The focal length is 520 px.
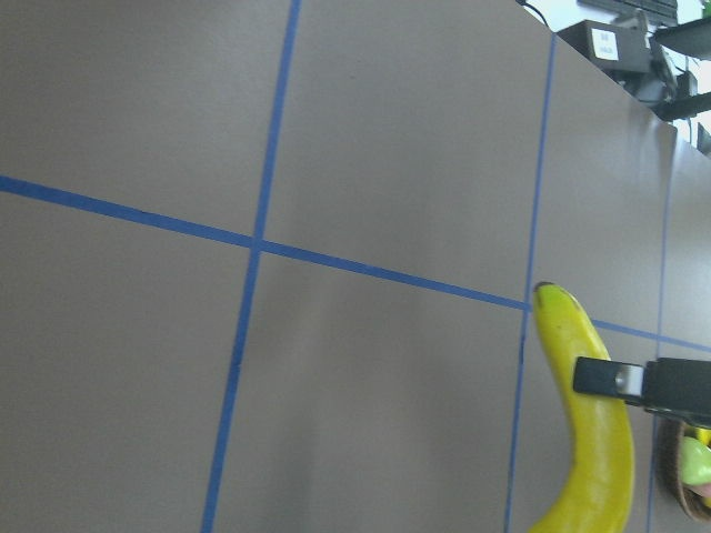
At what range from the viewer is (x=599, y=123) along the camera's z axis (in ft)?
2.636

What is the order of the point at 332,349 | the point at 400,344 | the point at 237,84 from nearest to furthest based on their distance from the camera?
1. the point at 237,84
2. the point at 332,349
3. the point at 400,344

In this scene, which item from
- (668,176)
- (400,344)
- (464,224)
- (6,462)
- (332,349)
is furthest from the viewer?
(668,176)

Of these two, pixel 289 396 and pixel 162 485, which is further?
pixel 289 396

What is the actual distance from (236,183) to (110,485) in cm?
24.8

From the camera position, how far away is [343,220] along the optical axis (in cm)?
50.1

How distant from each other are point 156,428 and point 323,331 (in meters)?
0.165

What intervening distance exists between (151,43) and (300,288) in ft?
0.757

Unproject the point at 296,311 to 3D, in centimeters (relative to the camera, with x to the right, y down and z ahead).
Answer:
(-5.4, 3.9, 46.6)

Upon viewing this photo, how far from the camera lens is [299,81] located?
476 millimetres

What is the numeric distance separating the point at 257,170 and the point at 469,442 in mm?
392

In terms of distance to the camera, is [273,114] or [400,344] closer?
[273,114]

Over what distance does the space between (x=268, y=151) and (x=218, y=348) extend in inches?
6.89

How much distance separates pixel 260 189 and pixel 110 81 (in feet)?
0.454

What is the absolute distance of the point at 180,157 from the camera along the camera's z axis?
40.7 cm

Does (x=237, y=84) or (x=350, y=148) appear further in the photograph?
(x=350, y=148)

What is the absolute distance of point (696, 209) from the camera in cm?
102.8

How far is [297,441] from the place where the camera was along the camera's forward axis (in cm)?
46.2

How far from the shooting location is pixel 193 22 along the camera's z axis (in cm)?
41.7

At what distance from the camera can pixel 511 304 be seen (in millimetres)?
658

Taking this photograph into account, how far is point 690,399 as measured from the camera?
0.254m

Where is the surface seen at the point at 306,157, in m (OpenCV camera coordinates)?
(-0.046, -0.103, 0.478)

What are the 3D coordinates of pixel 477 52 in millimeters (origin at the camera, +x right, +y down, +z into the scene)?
(149, -264, 631)
